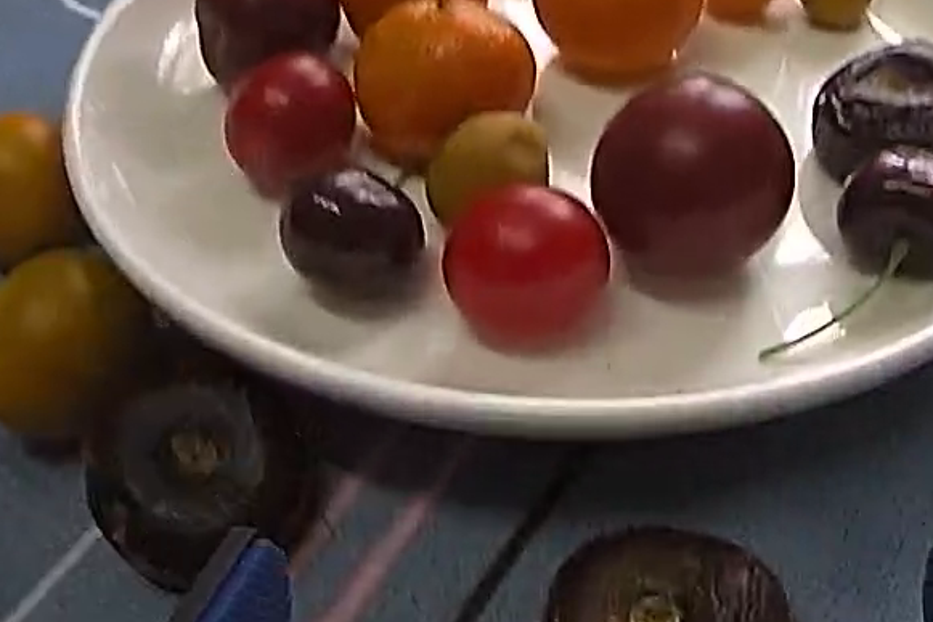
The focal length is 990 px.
* **nearest pick (the cherry tomato near [527, 262], the dark round fruit near [893, 95]):** the cherry tomato
* **the cherry tomato near [527, 262] aperture needed:** 31 mm
* **spatial distance the orange near [439, 58] to the plate near [705, 356]:** 88 mm
